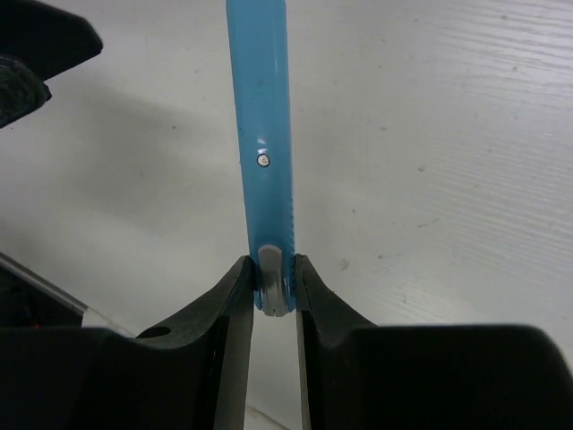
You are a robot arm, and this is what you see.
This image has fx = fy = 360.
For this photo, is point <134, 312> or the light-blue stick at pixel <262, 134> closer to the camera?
the light-blue stick at pixel <262, 134>

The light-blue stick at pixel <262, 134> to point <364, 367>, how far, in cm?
approx. 9.6 centimeters

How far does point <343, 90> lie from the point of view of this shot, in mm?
approx. 228 millimeters

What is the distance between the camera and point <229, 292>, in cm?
approx. 10.1 centimeters

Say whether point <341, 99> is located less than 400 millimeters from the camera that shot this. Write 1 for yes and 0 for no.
1

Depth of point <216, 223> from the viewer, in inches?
approx. 11.4 inches

